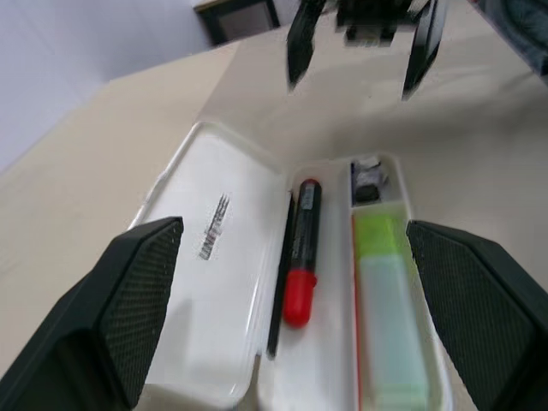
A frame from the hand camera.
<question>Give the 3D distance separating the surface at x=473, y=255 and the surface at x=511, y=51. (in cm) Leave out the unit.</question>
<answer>39.3</answer>
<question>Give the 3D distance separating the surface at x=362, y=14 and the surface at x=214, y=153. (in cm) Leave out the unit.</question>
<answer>14.4</answer>
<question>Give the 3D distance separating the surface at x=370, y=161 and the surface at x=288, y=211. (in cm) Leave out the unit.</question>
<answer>7.8</answer>
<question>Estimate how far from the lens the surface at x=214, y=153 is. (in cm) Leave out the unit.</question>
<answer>23.7</answer>
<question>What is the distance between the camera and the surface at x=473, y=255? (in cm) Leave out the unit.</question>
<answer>7.1</answer>
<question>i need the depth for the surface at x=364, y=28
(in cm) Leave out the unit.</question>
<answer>24.3</answer>
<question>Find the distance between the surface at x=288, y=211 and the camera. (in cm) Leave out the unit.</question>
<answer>26.3</answer>
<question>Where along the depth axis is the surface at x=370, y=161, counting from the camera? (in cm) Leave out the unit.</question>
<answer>27.1</answer>
